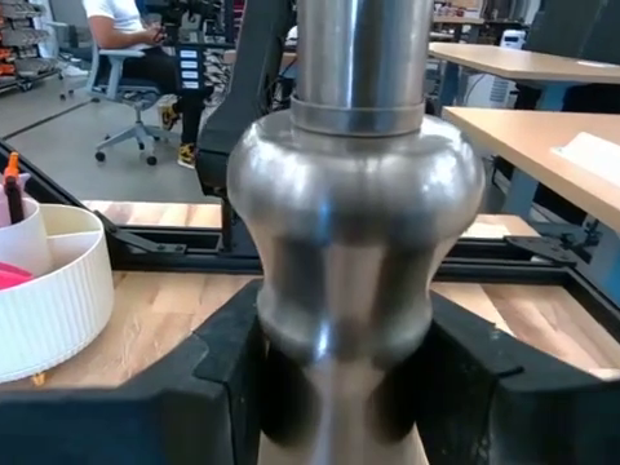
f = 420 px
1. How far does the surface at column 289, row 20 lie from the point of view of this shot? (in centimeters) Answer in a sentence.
In camera coordinates, the surface at column 289, row 20 has a depth of 39.0 cm.
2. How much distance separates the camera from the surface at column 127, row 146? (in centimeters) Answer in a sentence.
From the lens, the surface at column 127, row 146 is about 288.6 cm away.
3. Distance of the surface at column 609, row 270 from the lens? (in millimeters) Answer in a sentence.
The surface at column 609, row 270 appears at a camera distance of 895 mm.
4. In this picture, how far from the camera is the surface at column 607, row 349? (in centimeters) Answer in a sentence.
Relative to the camera, the surface at column 607, row 349 sits at a depth of 39.2 cm.
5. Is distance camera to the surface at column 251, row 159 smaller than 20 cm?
yep
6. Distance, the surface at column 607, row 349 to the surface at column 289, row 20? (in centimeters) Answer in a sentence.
The distance of the surface at column 607, row 349 from the surface at column 289, row 20 is about 42.1 cm.
